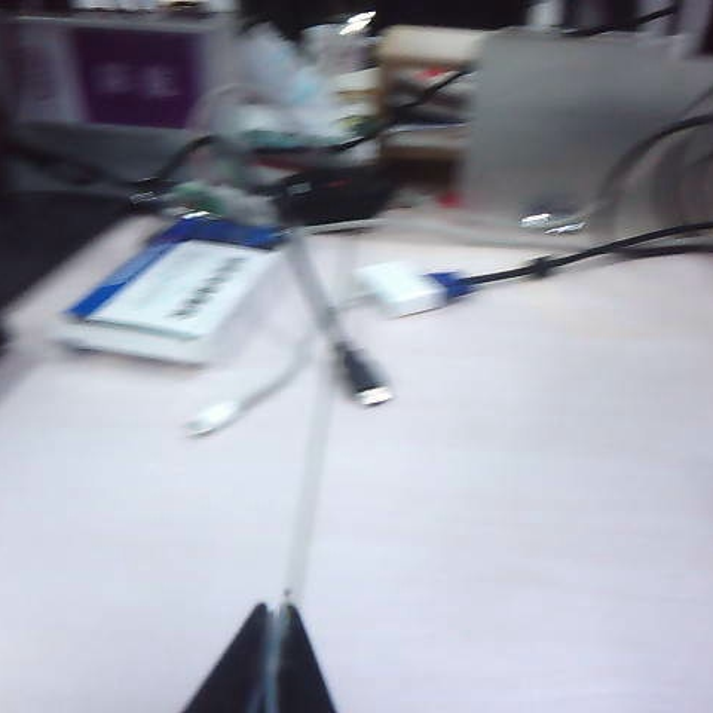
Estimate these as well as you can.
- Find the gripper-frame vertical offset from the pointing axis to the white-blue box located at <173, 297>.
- 102 mm down
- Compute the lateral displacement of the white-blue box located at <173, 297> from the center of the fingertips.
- 105 mm left
